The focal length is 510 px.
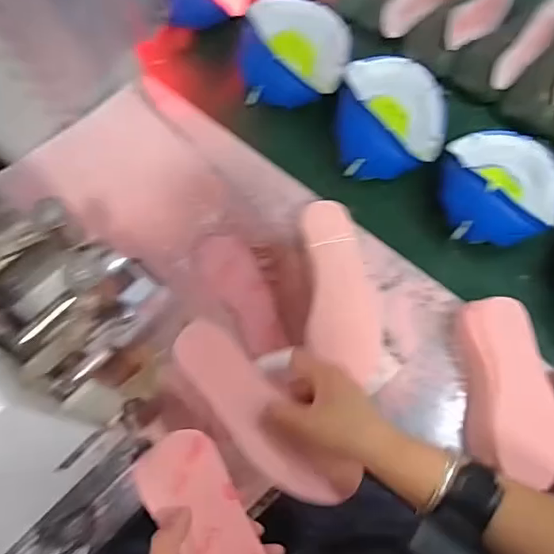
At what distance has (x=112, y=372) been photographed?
56.5 centimetres

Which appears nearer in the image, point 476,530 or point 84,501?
point 476,530

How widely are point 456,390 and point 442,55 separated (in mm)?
500

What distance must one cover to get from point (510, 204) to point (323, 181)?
0.29 metres

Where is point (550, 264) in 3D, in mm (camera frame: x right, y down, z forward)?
(358, -14, 638)

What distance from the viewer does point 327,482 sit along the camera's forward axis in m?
0.46

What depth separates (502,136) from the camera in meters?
0.70

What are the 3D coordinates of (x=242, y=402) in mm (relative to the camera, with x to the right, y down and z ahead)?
(-30, 120, 471)

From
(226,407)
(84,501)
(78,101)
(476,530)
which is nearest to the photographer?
(476,530)

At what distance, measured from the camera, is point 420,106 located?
0.77m

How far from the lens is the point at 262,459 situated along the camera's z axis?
458mm

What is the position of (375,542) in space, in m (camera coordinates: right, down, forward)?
(0.103, 0.277, 0.494)

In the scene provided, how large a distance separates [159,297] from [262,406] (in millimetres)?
162

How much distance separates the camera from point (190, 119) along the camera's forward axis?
2.488ft

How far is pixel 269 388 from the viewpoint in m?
0.47

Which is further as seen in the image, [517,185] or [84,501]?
[517,185]

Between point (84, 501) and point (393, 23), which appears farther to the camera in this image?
point (393, 23)

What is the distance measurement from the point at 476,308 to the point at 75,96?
0.60 meters

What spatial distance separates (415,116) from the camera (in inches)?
30.12

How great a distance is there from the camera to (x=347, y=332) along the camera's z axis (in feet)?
1.81

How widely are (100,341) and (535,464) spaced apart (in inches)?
18.40

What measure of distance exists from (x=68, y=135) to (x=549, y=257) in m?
0.68

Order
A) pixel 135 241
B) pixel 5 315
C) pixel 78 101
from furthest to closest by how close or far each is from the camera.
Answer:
1. pixel 78 101
2. pixel 135 241
3. pixel 5 315
